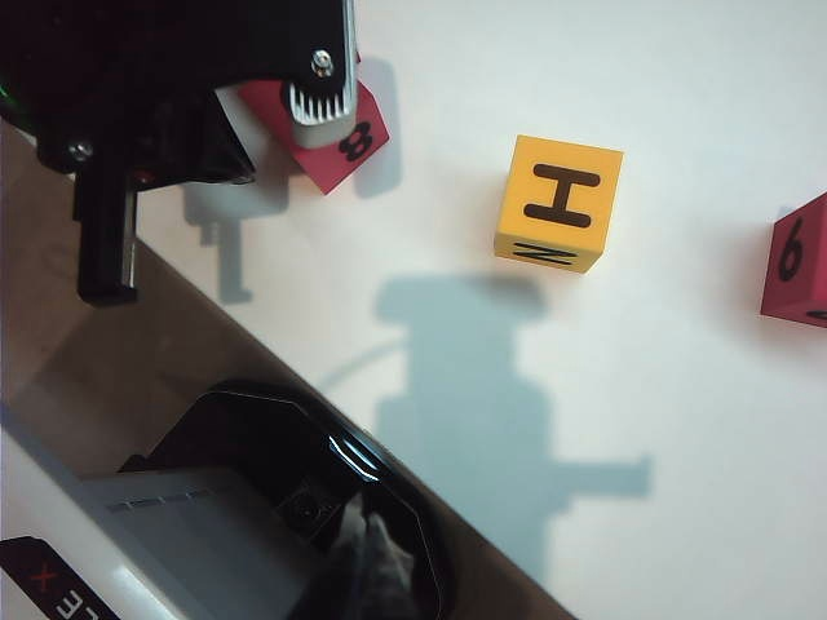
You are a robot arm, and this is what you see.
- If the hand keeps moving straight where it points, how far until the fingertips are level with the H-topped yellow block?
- The forward offset of the H-topped yellow block from the gripper's fingertips along the tool axis is 7.6 inches.
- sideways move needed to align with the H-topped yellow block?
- For the fingers to line up with the H-topped yellow block, the hand should shift 2.6 inches right.
